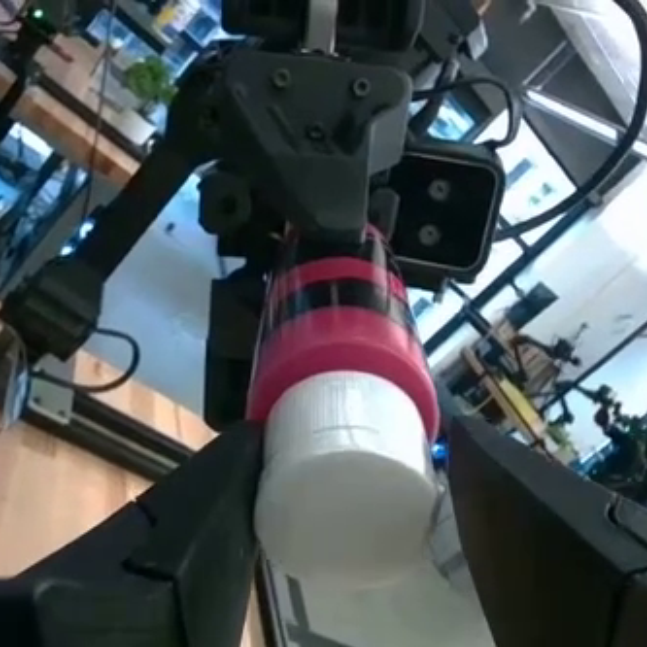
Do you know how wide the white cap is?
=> 2.5 centimeters
